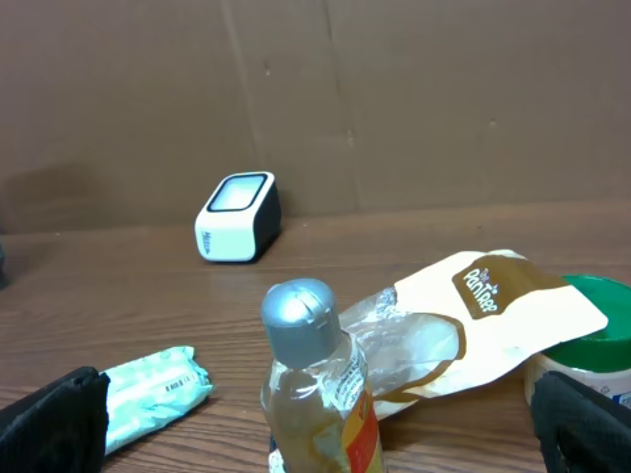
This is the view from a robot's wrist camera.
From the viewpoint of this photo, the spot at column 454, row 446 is 27.5 cm away.
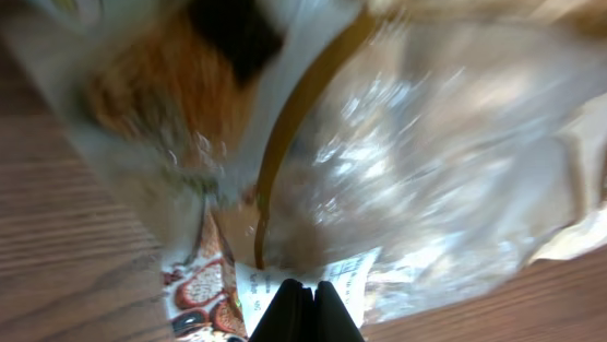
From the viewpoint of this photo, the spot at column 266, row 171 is 11.0 cm away.
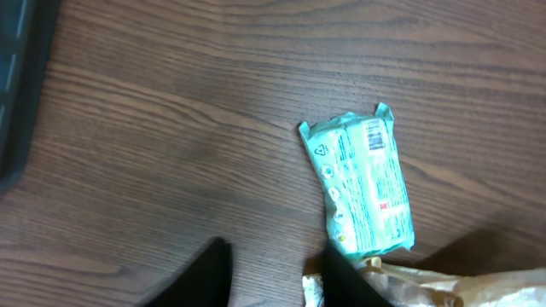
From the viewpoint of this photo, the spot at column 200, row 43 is 23.5 cm away.
